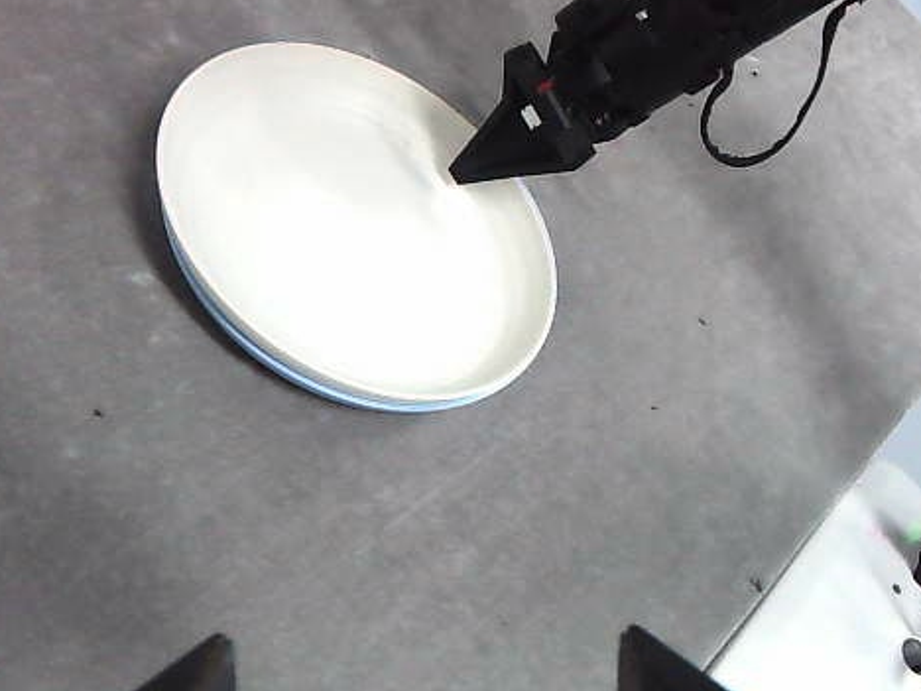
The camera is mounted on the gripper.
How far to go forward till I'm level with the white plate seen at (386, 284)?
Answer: About 34 cm
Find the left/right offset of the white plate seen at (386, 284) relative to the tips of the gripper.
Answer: Left: 2 cm
